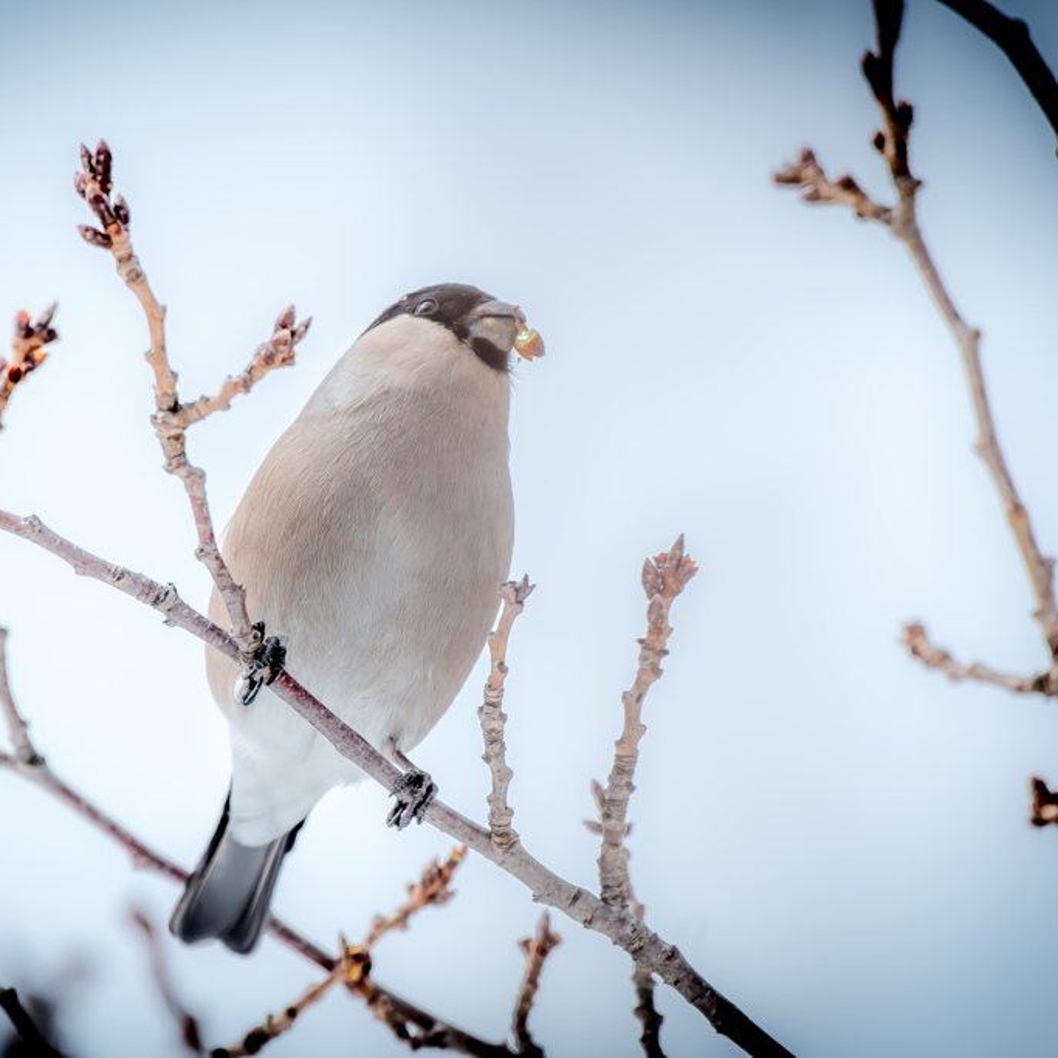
- estimated depth of the bird at (360, 578): 250 mm
- the point at (267, 832) vs the point at (369, 477) farther: The point at (267, 832)
- direct distance the point at (267, 832)–the bird at (360, 578): 92 mm
- d(the point at (257, 567), the point at (369, 477)): 28 mm
- the point at (257, 567) depth: 252 mm
